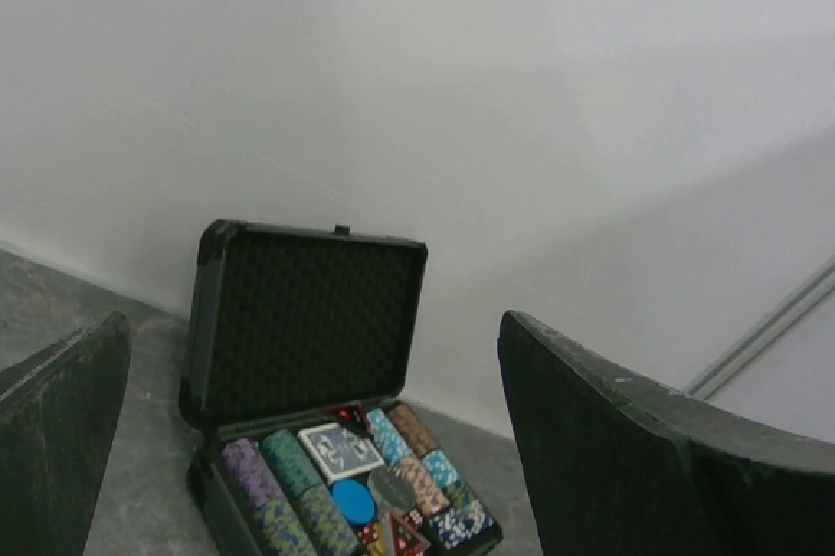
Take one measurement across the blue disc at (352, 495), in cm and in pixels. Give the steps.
Actual size ≈ 4.7 cm
Opposite edges: (344, 479), (366, 523)
Apparent size = √((366 − 344)² + (523 − 479)²) = 49 px
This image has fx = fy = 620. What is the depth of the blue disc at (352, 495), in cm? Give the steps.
Depth = focal length × actual size / apparent size = 620 × 4.7 / 49 = 59.5 cm
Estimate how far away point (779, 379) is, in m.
0.915
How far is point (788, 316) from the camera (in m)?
0.928
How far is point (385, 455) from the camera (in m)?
0.712
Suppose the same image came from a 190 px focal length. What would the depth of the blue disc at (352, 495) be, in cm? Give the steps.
Depth = focal length × actual size / apparent size = 190 × 4.7 / 49 = 18.2 cm
